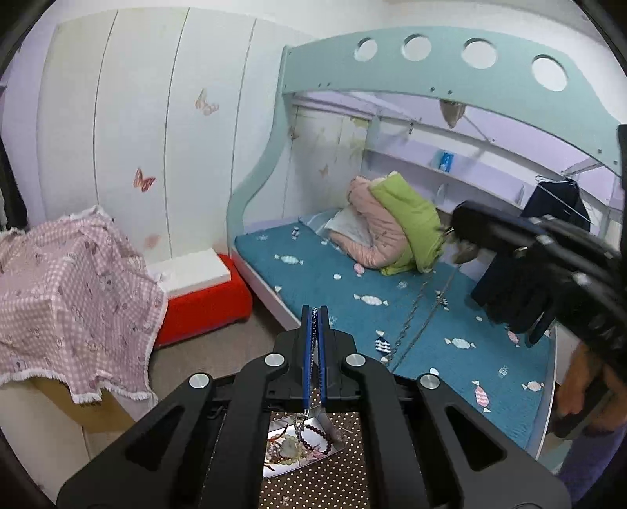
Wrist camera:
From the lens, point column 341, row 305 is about 1.09 m away.
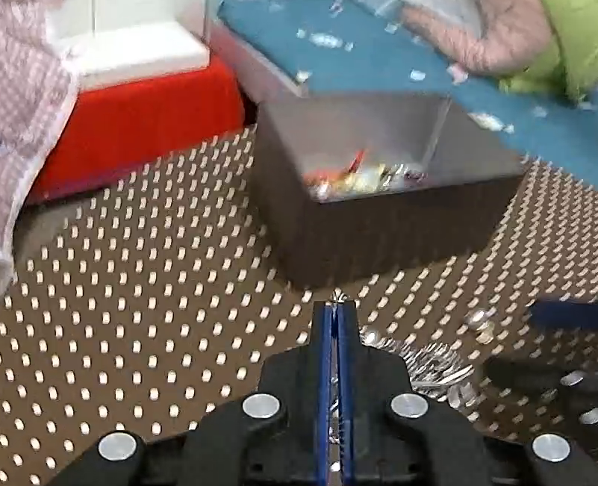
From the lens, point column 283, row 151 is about 0.23 m away.
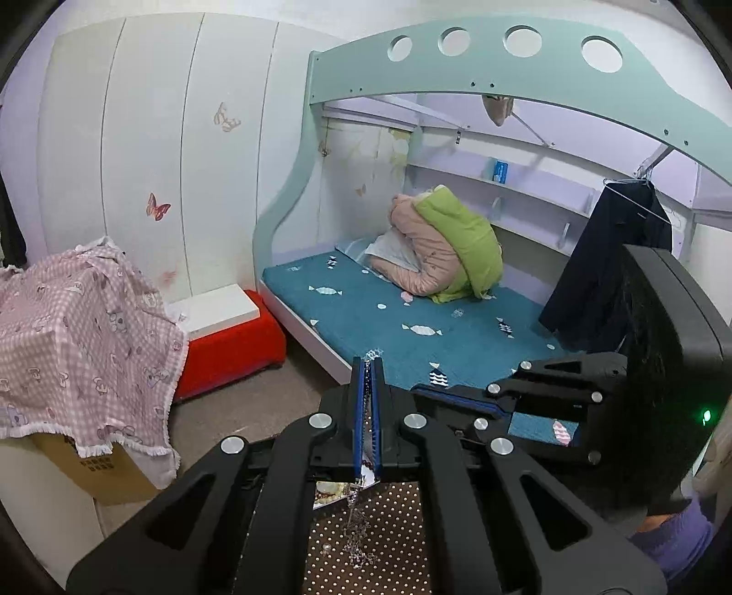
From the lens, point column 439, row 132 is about 1.69 m away.
